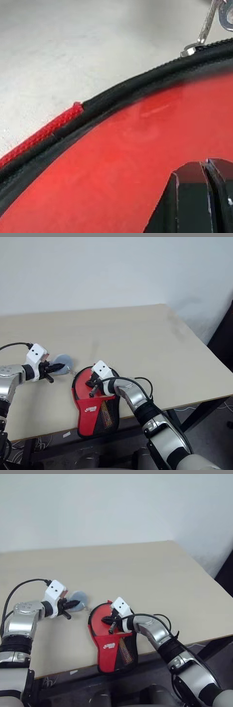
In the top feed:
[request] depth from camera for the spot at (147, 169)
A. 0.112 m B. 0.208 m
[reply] A
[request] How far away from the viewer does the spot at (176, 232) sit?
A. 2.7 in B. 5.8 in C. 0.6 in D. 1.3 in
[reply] A
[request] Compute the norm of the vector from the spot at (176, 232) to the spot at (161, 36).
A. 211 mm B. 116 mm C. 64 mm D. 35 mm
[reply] B
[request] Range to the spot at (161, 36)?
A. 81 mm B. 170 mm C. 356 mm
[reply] B
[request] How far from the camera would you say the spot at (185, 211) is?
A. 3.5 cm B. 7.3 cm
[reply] B
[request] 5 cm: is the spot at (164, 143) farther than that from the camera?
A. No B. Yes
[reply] B
